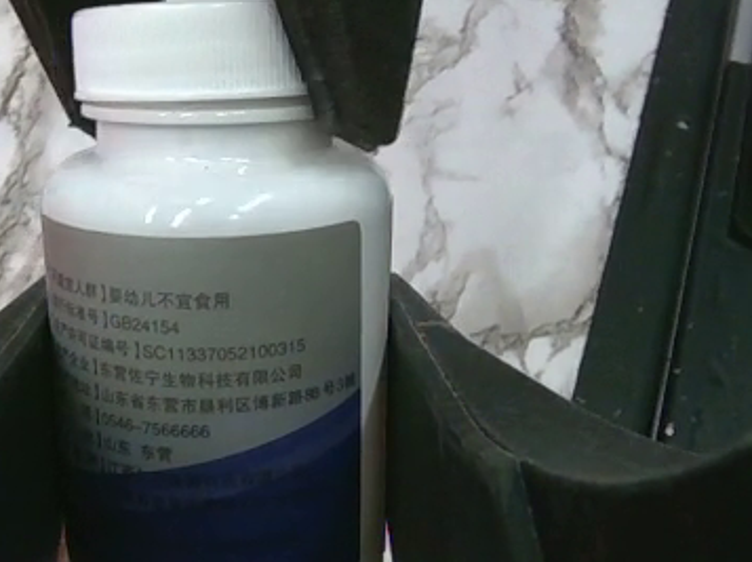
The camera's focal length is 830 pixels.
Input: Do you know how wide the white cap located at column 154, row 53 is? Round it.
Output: About 1 cm.
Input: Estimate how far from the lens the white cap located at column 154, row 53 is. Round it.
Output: About 10 cm.
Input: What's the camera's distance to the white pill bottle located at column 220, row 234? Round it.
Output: About 10 cm.
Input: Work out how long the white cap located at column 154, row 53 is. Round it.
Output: About 3 cm.
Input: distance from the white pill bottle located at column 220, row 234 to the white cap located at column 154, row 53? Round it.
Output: About 2 cm.
